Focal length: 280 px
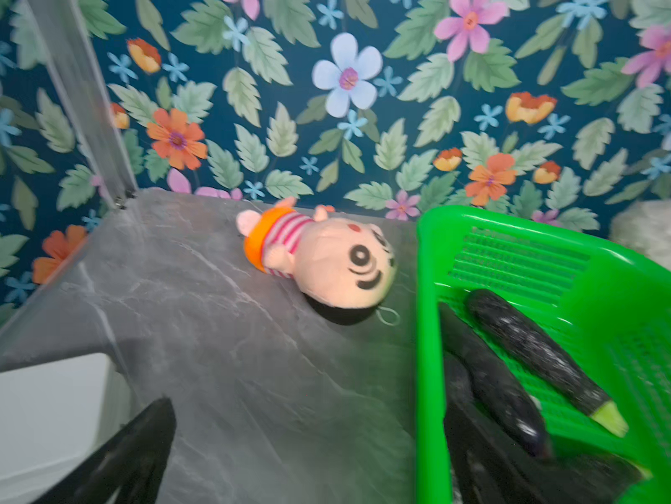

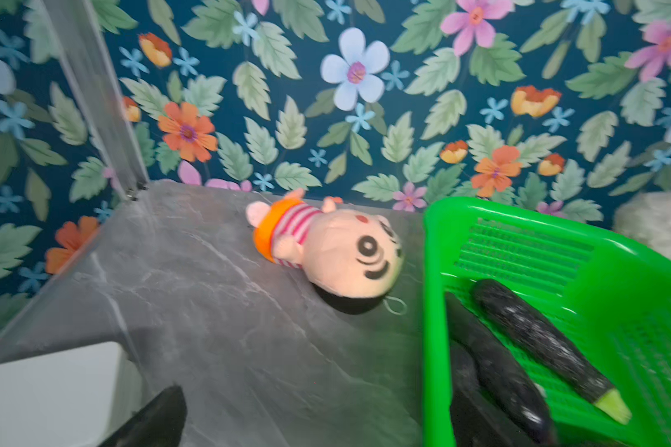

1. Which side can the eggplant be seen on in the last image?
Right.
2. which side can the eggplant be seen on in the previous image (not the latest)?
Right.
